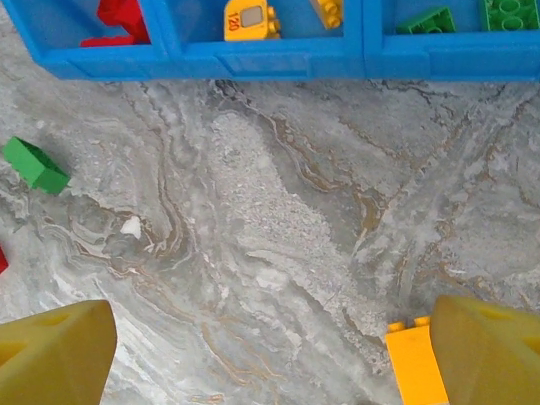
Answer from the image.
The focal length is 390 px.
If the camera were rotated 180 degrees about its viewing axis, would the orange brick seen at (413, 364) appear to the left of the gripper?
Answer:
yes
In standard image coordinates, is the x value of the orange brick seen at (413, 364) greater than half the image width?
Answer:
yes
